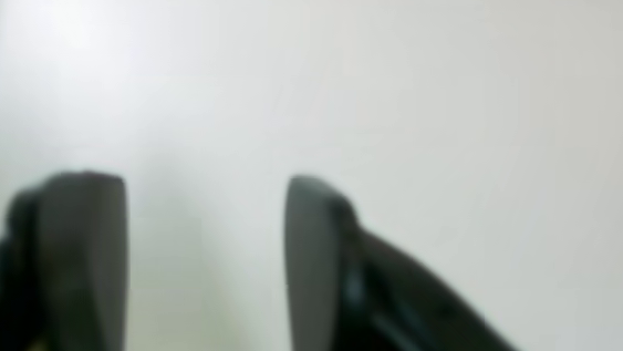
Is point x=443, y=184 farther from the camera than point x=68, y=90? True or false?
False.
What's the depth to point x=259, y=132? [inches] Reply in plain English.
Close to 8.4 inches.
Need depth of point x=428, y=100 from the camera. [inches] Reply in plain English.
It's about 8.1 inches away.
What depth does the camera see point x=99, y=155 at? [inches] Reply in plain English.
Approximately 8.8 inches.
Quick one: depth of point x=291, y=82? [inches] Reply in plain English.
The depth is 8.5 inches.
